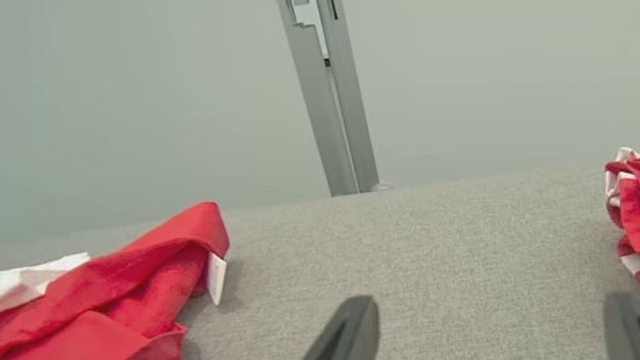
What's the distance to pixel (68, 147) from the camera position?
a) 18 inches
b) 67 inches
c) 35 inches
c
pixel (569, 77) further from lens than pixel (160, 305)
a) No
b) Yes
b
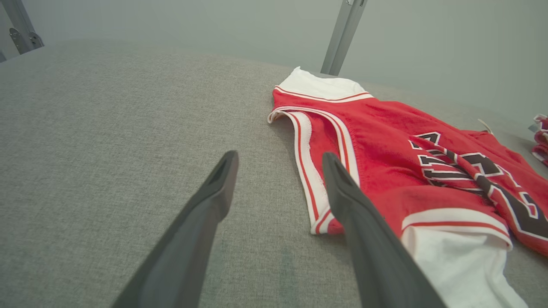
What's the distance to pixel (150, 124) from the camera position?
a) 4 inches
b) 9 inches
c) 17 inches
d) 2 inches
b
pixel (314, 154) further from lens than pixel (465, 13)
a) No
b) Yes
a
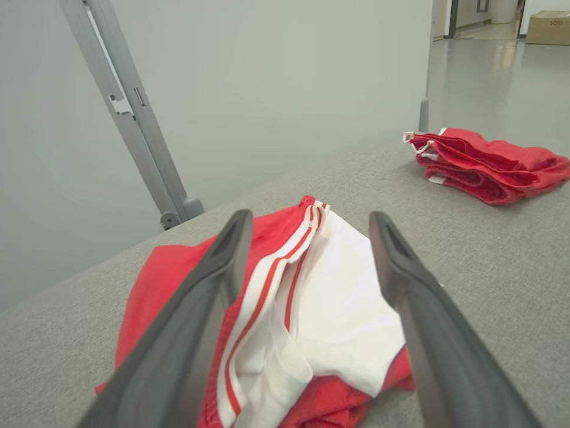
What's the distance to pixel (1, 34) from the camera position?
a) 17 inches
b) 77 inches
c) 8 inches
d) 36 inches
a
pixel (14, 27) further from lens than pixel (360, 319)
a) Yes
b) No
a
